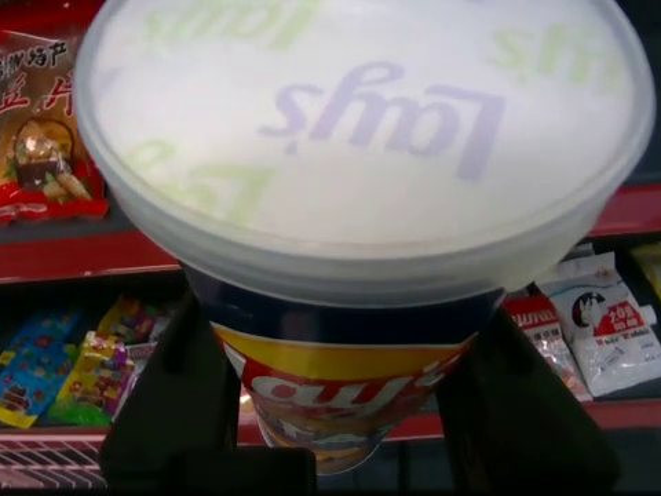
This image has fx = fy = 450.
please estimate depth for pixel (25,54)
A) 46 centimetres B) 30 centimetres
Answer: A)
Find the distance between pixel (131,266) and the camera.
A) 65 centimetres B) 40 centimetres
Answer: B)
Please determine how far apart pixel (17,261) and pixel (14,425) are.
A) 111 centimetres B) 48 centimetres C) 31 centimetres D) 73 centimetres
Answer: B)
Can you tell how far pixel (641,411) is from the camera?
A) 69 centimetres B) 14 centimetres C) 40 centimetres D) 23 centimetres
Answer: A)
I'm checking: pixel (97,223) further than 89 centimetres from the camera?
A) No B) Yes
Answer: A)
